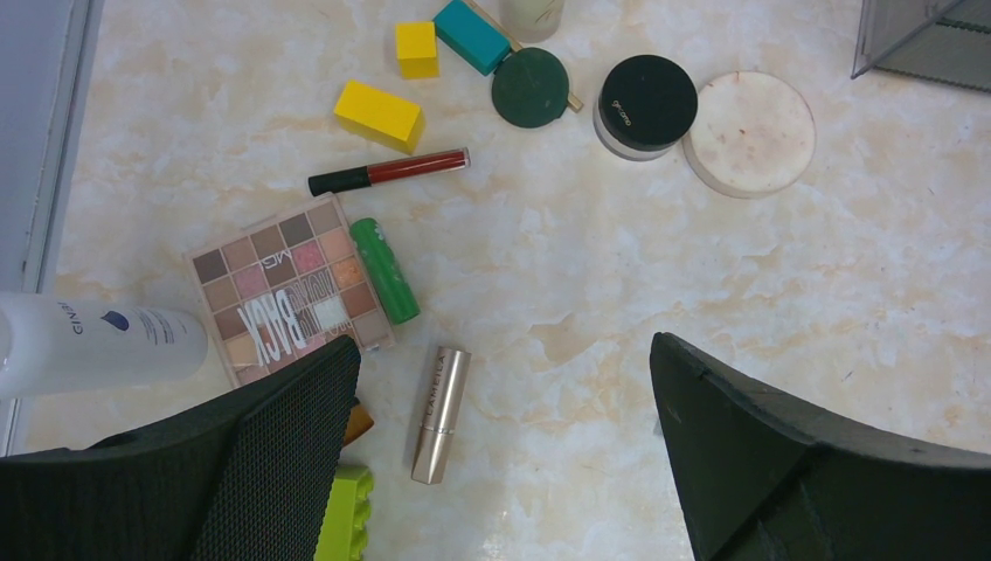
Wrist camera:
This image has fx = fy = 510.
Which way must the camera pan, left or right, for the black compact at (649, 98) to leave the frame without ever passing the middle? Left
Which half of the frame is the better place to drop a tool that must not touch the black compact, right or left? Left
